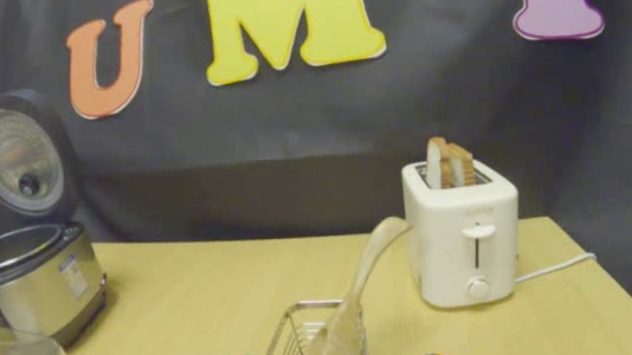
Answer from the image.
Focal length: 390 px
Operator: Estimate how far from the lens the spot at pixel x=393, y=283 is. Report lengths in centimetres. Round it. Just the number.
Robot: 53
Operator: Distance of the spot at pixel x=58, y=220 from the lens? Report lengths in centimetres. Round it. Just the number.
Robot: 55
Operator: how far away is the spot at pixel x=589, y=8 from the camera in this shot
Report lengths in centimetres. Round it. Just the number.
Robot: 45
Operator: Is the spot at pixel x=507, y=259 nearer to the point the photo was taken from than the spot at pixel x=492, y=124? Return a boolean.
Robot: true
Operator: Depth to the spot at pixel x=567, y=162, please. Report lengths in centimetres. Round it. Just the number.
Robot: 55
Operator: Would you say the spot at pixel x=603, y=233 lies more than 20 cm from where the camera is? Return a boolean.
Robot: true
